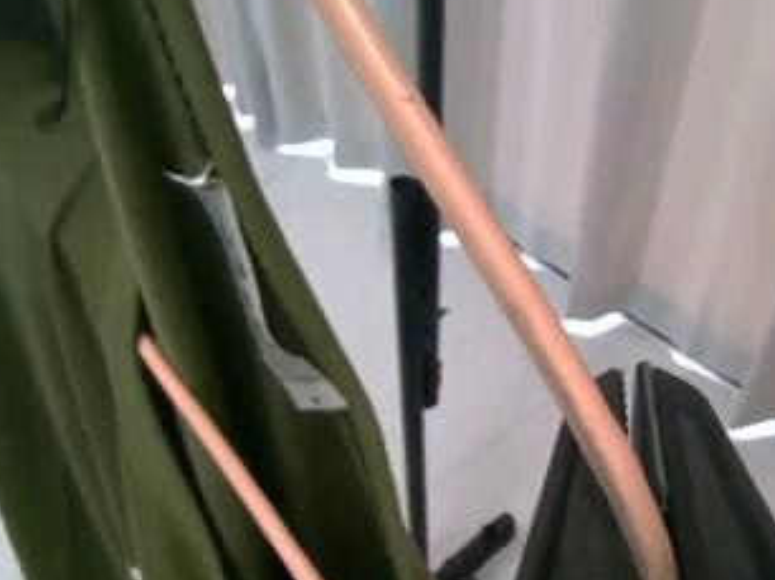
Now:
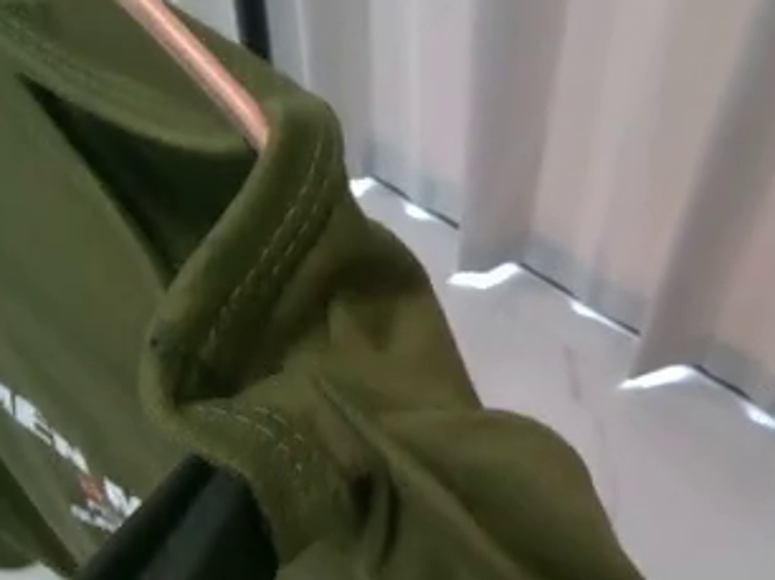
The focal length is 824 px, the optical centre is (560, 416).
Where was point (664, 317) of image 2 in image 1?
[768, 371]
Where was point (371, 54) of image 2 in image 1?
[496, 112]
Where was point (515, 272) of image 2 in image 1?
[620, 321]
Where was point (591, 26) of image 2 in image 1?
[711, 89]
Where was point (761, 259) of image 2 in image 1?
out of view
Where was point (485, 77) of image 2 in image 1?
[605, 134]
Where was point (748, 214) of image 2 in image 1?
out of view
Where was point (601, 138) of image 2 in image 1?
[714, 194]
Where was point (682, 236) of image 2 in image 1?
out of view
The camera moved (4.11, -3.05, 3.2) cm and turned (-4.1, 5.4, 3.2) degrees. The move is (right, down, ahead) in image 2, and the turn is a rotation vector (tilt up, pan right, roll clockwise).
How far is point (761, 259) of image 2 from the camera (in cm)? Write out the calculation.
Same point in image 1: out of view, so can't triangulate
Depth ≈ 134.8 cm
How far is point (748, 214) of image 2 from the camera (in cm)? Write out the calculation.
Same point in image 1: out of view, so can't triangulate
Depth ≈ 129.9 cm
